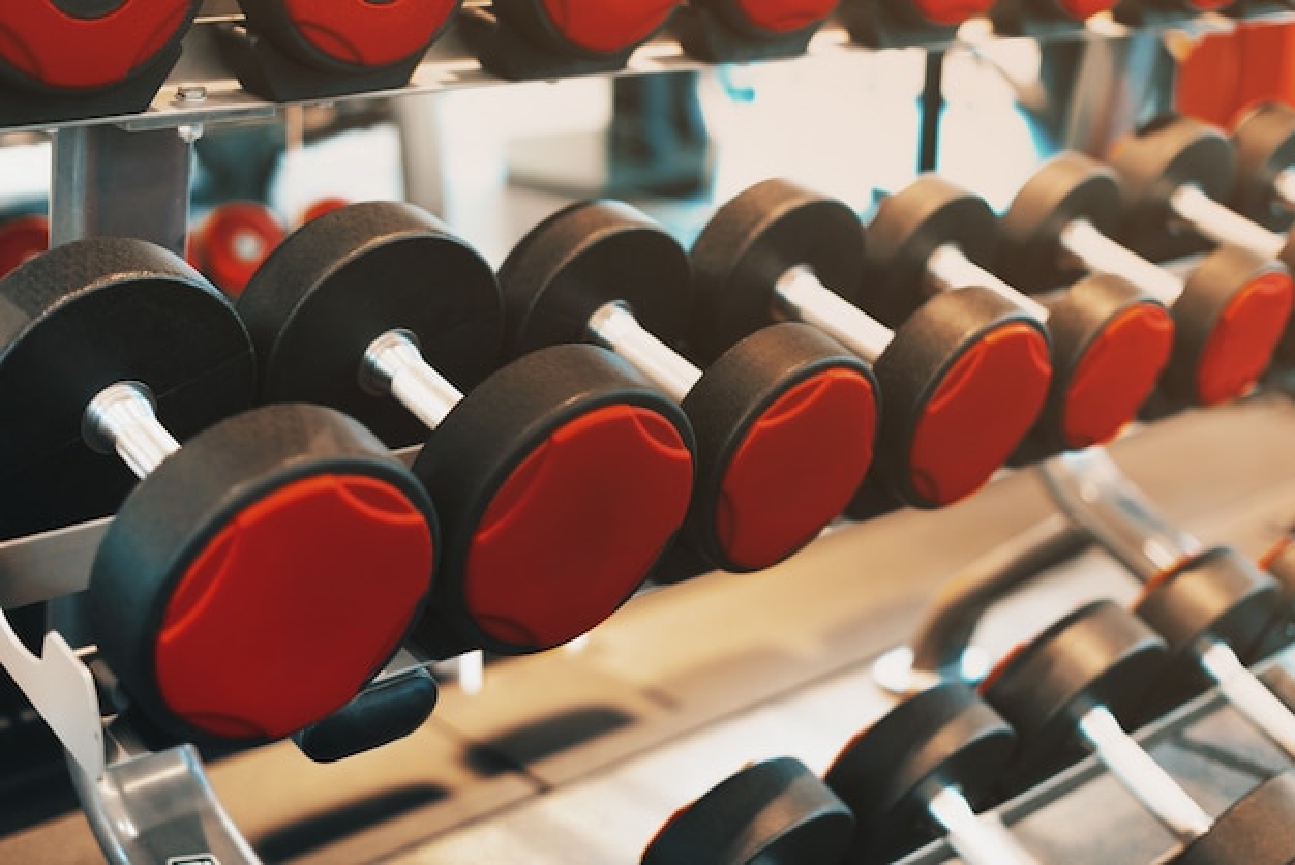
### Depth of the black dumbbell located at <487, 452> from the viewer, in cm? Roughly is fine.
It's 122 centimeters away.

